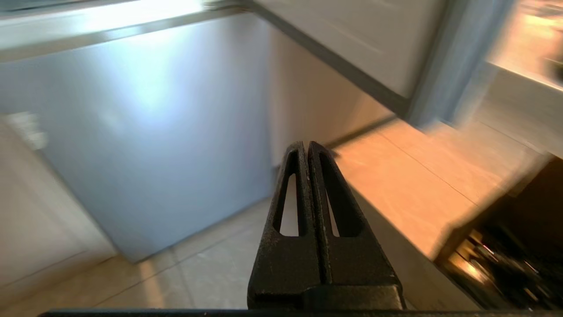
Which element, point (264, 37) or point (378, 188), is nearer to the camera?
point (264, 37)

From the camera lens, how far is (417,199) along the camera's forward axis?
1245mm

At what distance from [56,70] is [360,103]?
1.117m

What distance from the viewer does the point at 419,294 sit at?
882 millimetres

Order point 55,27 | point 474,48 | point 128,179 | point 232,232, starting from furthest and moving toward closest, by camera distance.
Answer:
point 232,232 > point 128,179 > point 55,27 > point 474,48

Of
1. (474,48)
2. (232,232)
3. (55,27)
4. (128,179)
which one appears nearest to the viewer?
(474,48)

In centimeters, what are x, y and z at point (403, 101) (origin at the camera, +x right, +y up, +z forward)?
(15.3, 7.1, 35.9)

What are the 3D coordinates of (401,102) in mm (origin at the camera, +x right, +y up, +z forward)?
(151, 70, 362)

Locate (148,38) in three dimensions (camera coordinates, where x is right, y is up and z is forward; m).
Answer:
(-0.293, 0.265, 0.631)

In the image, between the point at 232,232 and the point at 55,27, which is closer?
the point at 55,27

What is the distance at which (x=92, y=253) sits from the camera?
3.327 feet

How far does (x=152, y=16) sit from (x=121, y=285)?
894 millimetres

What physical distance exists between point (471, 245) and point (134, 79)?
48.03 inches

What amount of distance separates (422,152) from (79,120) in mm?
1416

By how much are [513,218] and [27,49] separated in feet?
4.755

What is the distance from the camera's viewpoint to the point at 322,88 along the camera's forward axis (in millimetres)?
1131

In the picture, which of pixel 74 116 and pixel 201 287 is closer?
pixel 74 116

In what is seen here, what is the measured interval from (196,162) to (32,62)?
1.522 ft

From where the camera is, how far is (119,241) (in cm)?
94.5

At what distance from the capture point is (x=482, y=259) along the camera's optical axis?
3.350ft

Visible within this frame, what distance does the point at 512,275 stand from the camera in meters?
0.967

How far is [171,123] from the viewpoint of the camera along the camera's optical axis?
785 millimetres

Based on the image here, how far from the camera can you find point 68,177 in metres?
0.720
